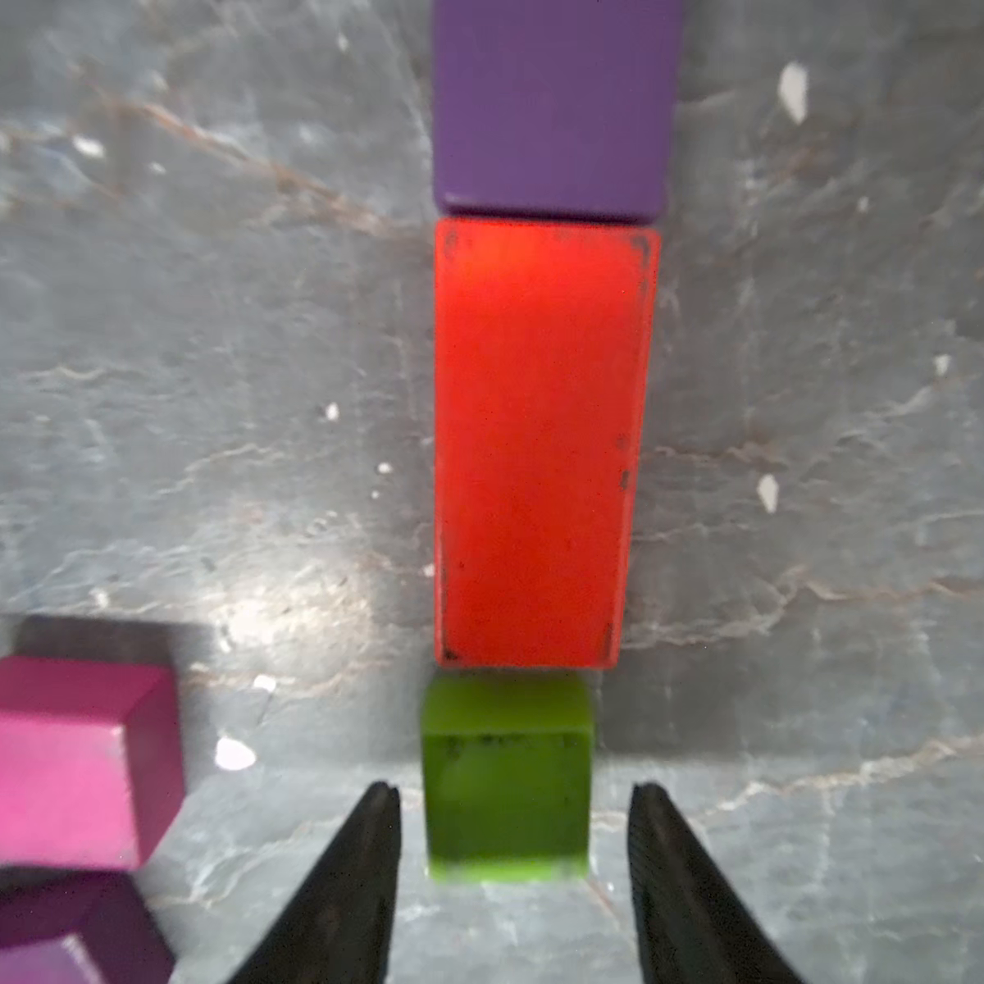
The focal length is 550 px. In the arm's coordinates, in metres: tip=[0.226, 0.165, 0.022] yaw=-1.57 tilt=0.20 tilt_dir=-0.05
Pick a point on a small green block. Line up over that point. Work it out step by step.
Small green block: at (506, 774)
Spot straight below the gripper: (525, 807)
Error right in the picture ≈ -0.003 m
Error up in the picture ≈ 0.008 m
Picture right, in the arm's axes = (cos(yaw), sin(yaw)) = (cos(-1.57), sin(-1.57)) = (0.001, -1.000)
Picture up, in the arm's axes = (-sin(yaw), cos(yaw)) = (1.000, 0.001)
Move = error right * picture right + error up * picture up = -0.003 * (0.001, -1.000) + 0.008 * (1.000, 0.001) = (0.008, 0.003) m
New position = tip + move = (0.226, 0.165) + (0.008, 0.003) = (0.234, 0.168) m
Distance to move = sqrt(0.008^2 + 0.003^2) = 0.009 m
Already lined up (within 0.02 m)? 0.009 < 0.02, so yes
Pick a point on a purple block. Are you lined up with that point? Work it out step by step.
Purple block: at (552, 111)
Spot straight below the gripper: (525, 807)
Error right in the picture ≈ 0.002 m
Error up in the picture ≈ 0.098 m
Picture right, in the arm's axes = (cos(yaw), sin(yaw)) = (cos(-1.57), sin(-1.57)) = (0.001, -1.000)
Picture up, in the arm's axes = (-sin(yaw), cos(yaw)) = (1.000, 0.001)
Move = error right * picture right + error up * picture up = 0.002 * (0.001, -1.000) + 0.098 * (1.000, 0.001) = (0.098, -0.002) m
New position = tip + move = (0.226, 0.165) + (0.098, -0.002) = (0.324, 0.163) m
Distance to move = sqrt(0.098^2 + (-0.002)^2) = 0.098 m
Lined up (within 0.02 m)? 0.098 >= 0.02, so no
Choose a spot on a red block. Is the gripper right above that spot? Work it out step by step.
Red block: at (540, 443)
Spot straight below the gripper: (525, 807)
Error right in the picture ≈ 0.001 m
Error up in the picture ≈ 0.060 m
Picture right, in the arm's axes = (cos(yaw), sin(yaw)) = (cos(-1.57), sin(-1.57)) = (0.001, -1.000)
Picture up, in the arm's axes = (-sin(yaw), cos(yaw)) = (1.000, 0.001)
Move = error right * picture right + error up * picture up = 0.001 * (0.001, -1.000) + 0.060 * (1.000, 0.001) = (0.060, -0.001) m
New position = tip + move = (0.226, 0.165) + (0.060, -0.001) = (0.286, 0.164) m
Distance to move = sqrt(0.060^2 + (-0.001)^2) = 0.060 m
Lined up (within 0.02 m)? 0.060 >= 0.02, so no
